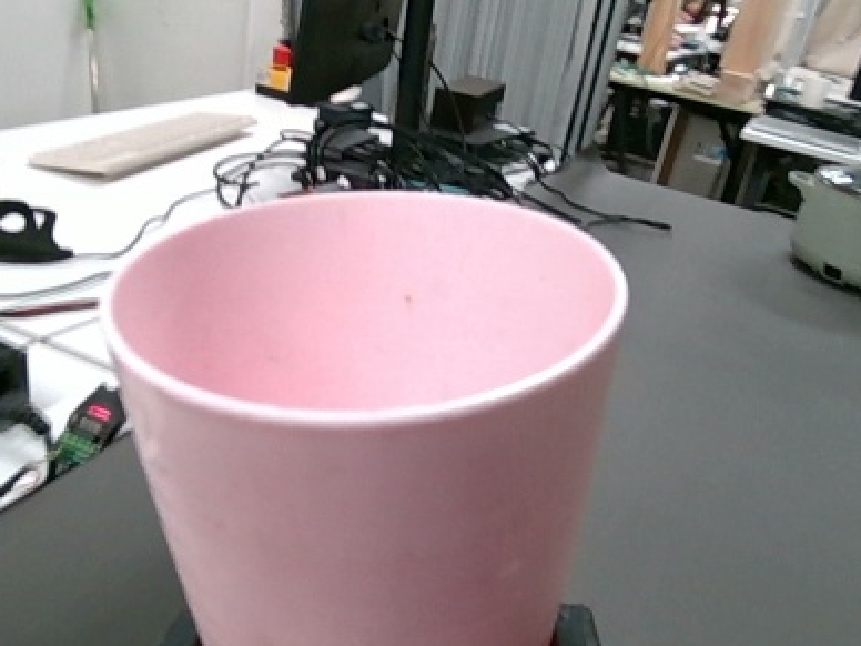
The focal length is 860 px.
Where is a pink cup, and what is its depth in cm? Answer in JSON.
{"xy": [367, 374], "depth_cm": 16.0}
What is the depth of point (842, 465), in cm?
78.2
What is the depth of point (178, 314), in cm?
13.4
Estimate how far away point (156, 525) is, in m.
0.557
